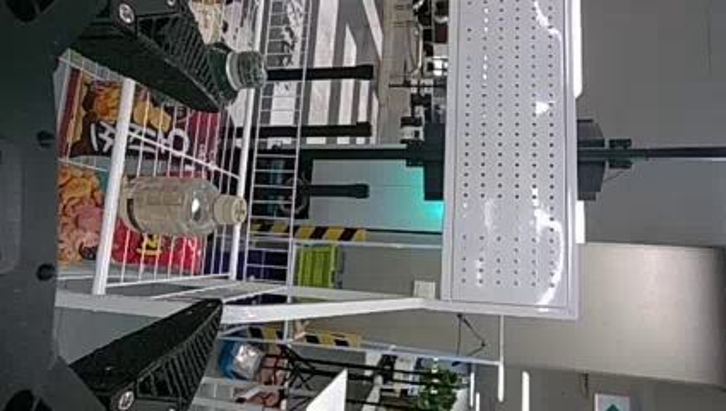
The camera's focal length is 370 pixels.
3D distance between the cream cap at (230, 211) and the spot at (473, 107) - 40 centimetres
